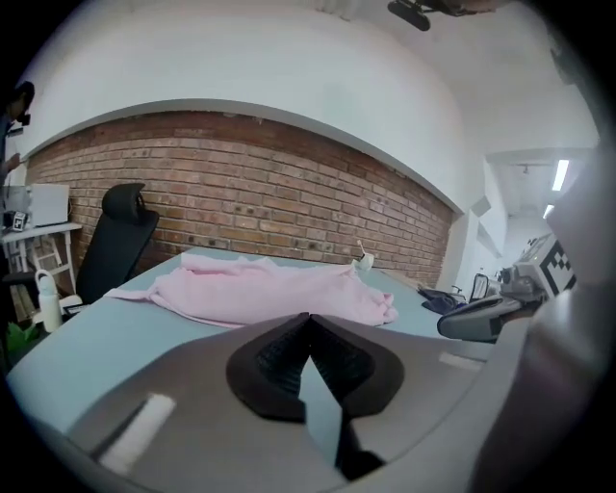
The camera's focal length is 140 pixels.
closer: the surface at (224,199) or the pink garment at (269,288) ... the pink garment at (269,288)
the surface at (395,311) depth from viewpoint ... 30 centimeters
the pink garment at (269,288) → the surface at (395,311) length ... 30 centimeters
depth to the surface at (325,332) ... 8 centimeters
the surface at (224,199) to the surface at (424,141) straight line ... 132 centimeters
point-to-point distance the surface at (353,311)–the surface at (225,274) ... 31 centimeters
